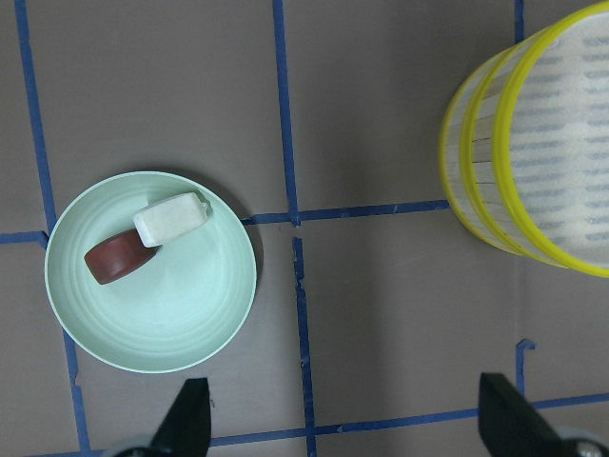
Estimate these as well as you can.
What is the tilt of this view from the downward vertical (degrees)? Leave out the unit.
8
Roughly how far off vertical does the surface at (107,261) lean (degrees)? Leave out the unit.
83
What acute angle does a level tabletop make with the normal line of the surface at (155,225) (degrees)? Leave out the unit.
72
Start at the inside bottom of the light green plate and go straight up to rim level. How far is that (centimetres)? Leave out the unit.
2.4
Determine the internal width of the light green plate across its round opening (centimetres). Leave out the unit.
19.2
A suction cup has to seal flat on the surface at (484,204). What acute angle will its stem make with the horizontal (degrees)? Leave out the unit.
3
